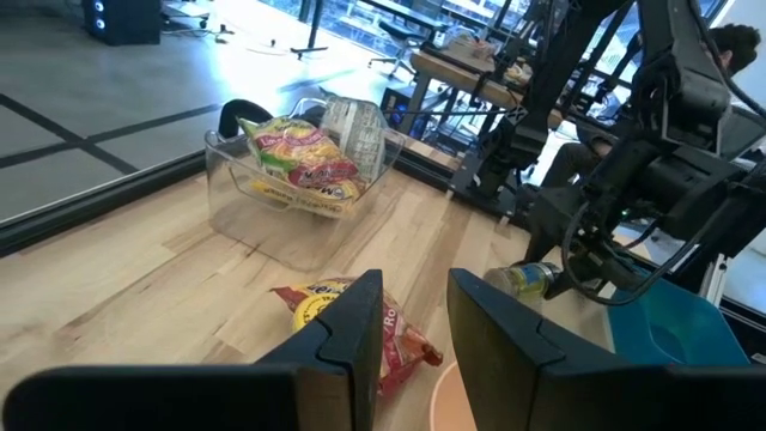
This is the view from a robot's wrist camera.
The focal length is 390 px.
The packet at pixel (408, 348) sits 25.5 cm from the gripper's fingertips.
